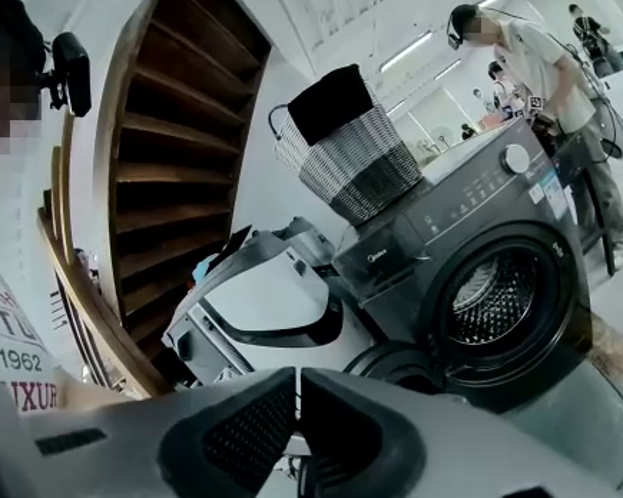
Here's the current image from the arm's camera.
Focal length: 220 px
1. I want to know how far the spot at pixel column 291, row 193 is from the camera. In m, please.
1.824
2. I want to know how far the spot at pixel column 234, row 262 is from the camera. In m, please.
0.738
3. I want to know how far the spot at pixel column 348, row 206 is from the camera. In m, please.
0.703
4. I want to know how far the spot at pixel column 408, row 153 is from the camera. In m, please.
0.640
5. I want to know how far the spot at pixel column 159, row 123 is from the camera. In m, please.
0.984
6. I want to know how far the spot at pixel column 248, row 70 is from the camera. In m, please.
1.519
